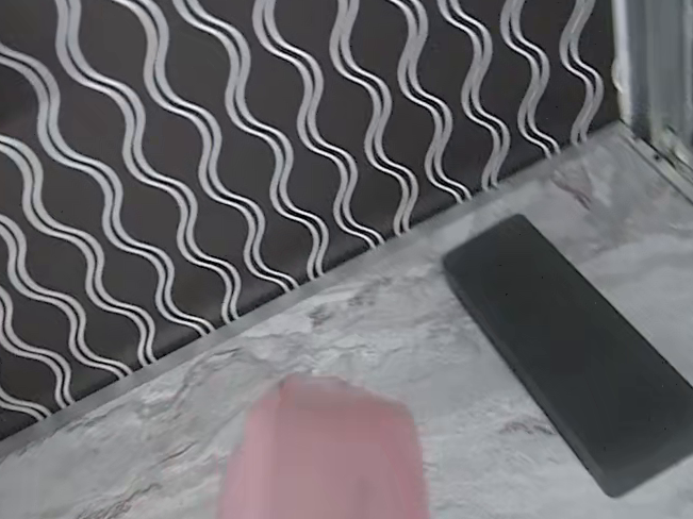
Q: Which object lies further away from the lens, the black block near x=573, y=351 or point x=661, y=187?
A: point x=661, y=187
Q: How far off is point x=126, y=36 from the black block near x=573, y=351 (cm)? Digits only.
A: 34
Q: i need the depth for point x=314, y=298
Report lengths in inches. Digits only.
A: 23
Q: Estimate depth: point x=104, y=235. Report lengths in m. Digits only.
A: 0.55
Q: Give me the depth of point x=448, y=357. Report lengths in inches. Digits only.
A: 20
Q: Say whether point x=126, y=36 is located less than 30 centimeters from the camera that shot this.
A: no
